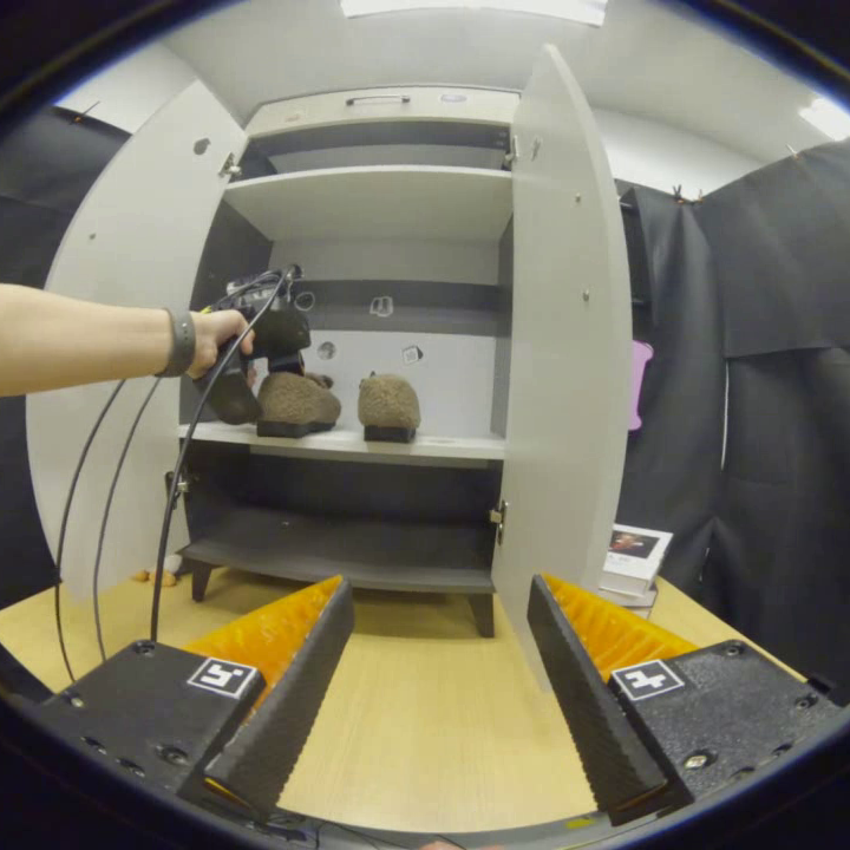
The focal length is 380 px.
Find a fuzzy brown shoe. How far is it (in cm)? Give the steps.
Position in the image: (387, 397)
Endpoints: (358, 406), (419, 409)
Size in pixels = √((419 - 358)² + (409 - 406)²) = 61 px
Physical size ≈ 7.1 cm
Distance = focal length · physical size / size in pixels = 380 · 7.1 / 61 = 44.2 cm
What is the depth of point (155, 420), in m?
0.40
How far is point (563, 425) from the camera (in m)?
0.27
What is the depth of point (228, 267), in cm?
52.4
